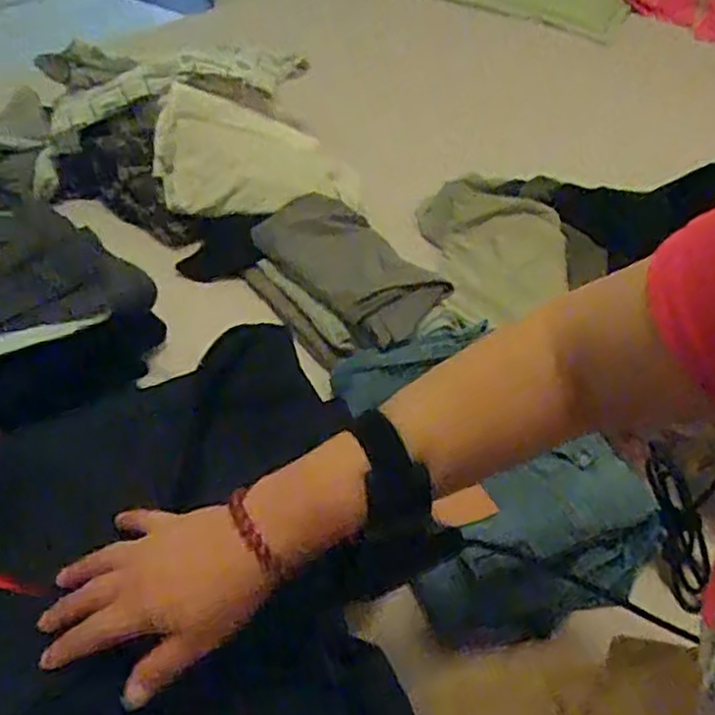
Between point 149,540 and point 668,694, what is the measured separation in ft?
0.96

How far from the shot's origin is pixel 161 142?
94.5 cm

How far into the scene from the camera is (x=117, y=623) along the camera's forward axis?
39.6 cm

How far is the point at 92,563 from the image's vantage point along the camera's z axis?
437 millimetres

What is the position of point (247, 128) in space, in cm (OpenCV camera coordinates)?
(-15.1, -31.6, 98.4)

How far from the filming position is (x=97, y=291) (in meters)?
0.68

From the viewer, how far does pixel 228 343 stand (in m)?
0.56

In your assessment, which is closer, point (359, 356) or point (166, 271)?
point (359, 356)

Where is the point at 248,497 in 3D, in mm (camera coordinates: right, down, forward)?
(-60, 77, 394)

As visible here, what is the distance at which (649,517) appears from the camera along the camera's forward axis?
1.946 feet

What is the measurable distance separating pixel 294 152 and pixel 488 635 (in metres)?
0.73

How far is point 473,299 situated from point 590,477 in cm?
40.8

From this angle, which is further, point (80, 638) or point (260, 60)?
point (260, 60)

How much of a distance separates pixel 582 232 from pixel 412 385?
25.43 inches

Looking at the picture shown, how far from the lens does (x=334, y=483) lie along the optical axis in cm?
39.8

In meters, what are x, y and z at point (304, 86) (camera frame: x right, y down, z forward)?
(-0.084, -0.434, 1.145)

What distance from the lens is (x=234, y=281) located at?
88.2cm

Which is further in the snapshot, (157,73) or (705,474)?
(157,73)

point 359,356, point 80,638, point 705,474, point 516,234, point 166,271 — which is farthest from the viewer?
point 516,234

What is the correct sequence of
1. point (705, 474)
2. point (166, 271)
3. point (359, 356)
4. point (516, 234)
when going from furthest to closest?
point (516, 234), point (166, 271), point (359, 356), point (705, 474)

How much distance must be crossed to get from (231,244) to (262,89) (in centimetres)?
24.8

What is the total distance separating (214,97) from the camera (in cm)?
96.2

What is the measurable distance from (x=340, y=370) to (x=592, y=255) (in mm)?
436
